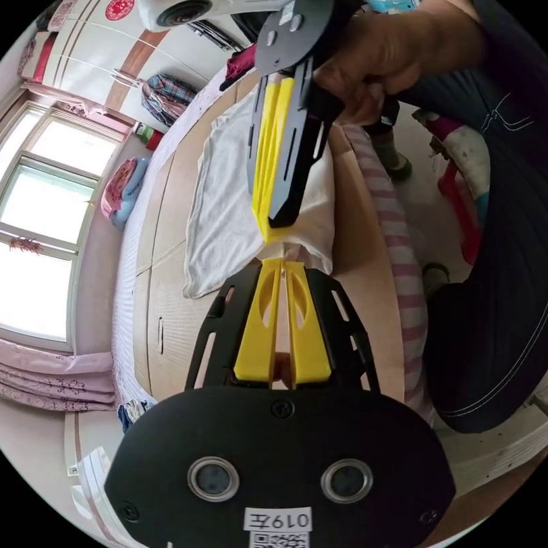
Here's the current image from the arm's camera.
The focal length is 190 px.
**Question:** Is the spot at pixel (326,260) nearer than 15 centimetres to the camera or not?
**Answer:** no

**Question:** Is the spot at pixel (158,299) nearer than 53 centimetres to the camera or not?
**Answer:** no

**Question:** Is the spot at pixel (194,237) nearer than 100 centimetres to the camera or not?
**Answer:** yes

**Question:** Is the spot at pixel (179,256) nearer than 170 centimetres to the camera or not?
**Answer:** yes

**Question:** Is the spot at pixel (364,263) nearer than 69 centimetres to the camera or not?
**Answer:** yes

